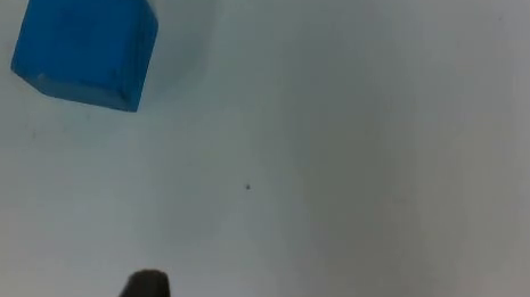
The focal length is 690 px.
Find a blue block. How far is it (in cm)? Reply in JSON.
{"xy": [88, 35], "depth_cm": 31.2}
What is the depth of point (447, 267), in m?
0.324
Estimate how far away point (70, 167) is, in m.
0.353
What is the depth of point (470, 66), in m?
0.341
